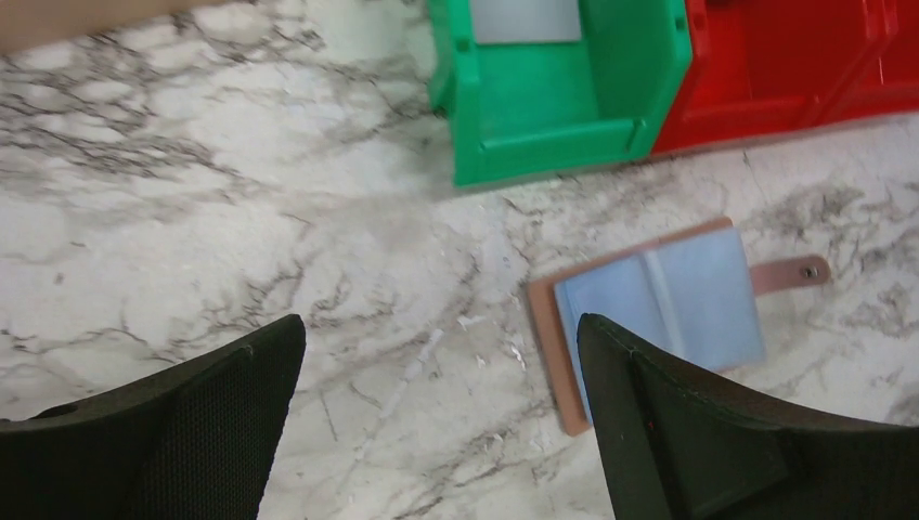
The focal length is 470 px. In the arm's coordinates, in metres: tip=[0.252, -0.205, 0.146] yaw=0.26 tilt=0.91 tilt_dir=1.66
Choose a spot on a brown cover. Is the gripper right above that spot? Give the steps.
Brown cover: at (39, 22)
Where the gripper would land: (401, 299)
Gap right in the picture ≈ -0.175 m
Gap up in the picture ≈ 0.136 m
Picture right, in the arm's axes = (cos(yaw), sin(yaw)) = (cos(0.26), sin(0.26)) = (0.966, 0.257)
Picture up, in the arm's axes = (-sin(yaw), cos(yaw)) = (-0.257, 0.966)
Move = gap right * picture right + gap up * picture up = -0.175 * (0.966, 0.257) + 0.136 * (-0.257, 0.966) = (-0.204, 0.086) m
Goal = tip + move = (0.252, -0.205) + (-0.204, 0.086) = (0.048, -0.119) m
Distance to move = sqrt((-0.204)^2 + 0.086^2) = 0.221 m
Lined up (within 0.02 m)? 0.221 >= 0.02, so no
